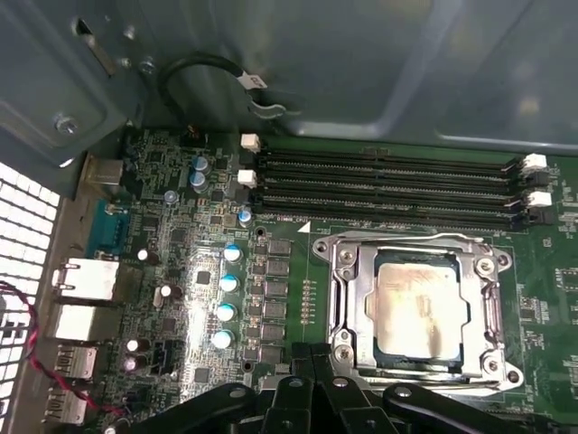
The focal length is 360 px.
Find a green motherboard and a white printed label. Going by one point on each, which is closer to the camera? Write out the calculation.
Green motherboard: at (190, 231), depth ≈ 18.8 cm
White printed label: at (251, 81), depth ≈ 16.4 cm
Depths: 16.4 < 18.8
Answer: white printed label
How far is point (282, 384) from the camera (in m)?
0.11
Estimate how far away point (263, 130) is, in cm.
20.1
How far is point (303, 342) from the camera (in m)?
0.17
